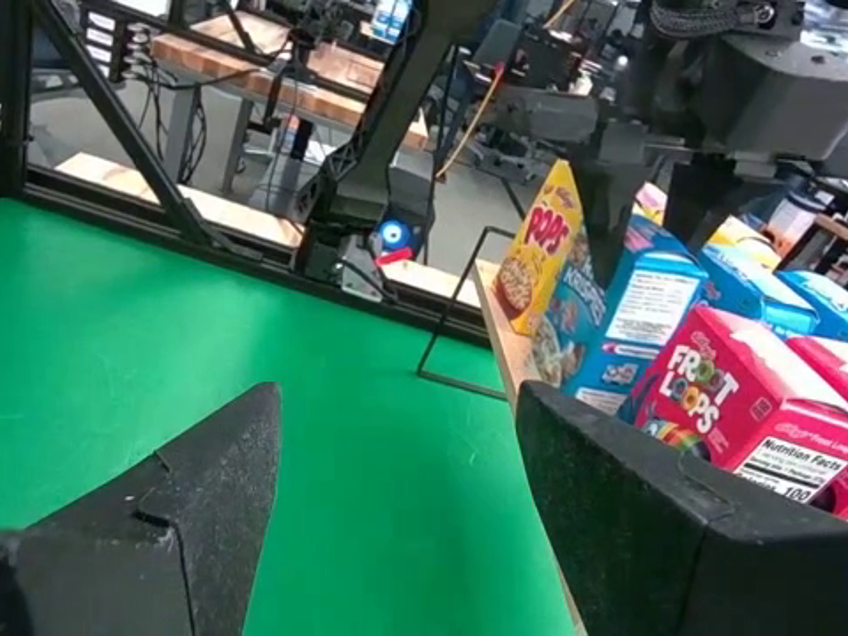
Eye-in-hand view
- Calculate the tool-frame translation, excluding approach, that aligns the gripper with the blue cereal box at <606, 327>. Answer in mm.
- 127 mm right, 63 mm down
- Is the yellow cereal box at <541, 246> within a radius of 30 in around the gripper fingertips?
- yes
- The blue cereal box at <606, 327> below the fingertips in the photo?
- no
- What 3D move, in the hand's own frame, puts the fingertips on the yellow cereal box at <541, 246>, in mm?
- 130 mm right, 50 mm down, 336 mm forward
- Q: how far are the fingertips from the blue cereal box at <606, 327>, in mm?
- approx 244 mm
